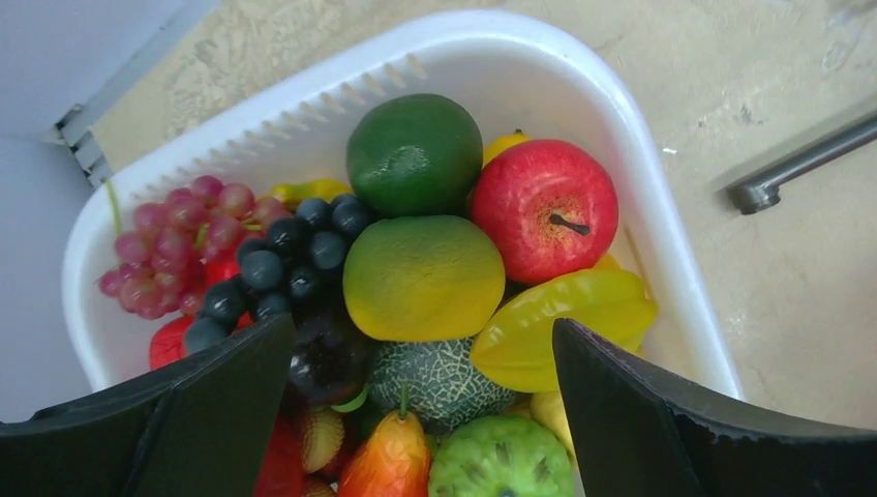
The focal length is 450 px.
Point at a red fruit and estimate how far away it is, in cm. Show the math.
Pixel: (543, 194)
Edge pixels: (509, 149), (585, 268)
Size in pixels = sqrt((585 - 509)^2 + (268 - 149)^2) = 141 px
Physical size ≈ 7.0 cm
Distance = focal length * physical size / size in pixels = 450 * 7.0 / 141 = 22.3 cm
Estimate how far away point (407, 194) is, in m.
0.210
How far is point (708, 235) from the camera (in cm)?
31.5
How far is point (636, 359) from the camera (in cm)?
10.5
